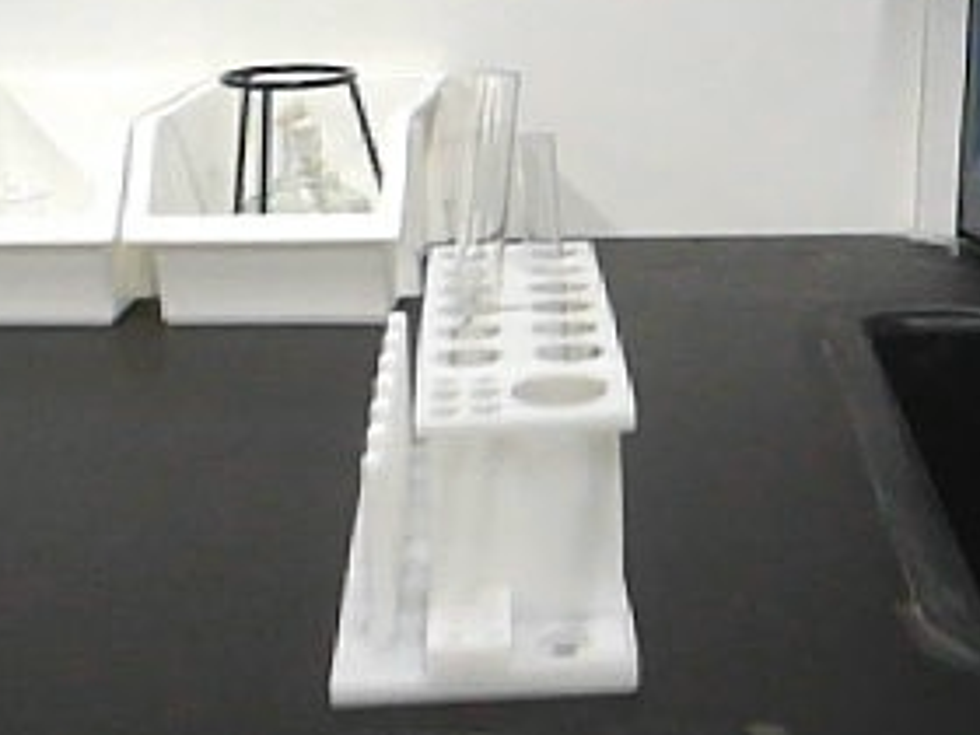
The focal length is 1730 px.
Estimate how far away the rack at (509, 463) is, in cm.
56.8
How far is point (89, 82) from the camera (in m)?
1.167
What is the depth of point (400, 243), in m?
0.970
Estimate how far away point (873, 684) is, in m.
0.566
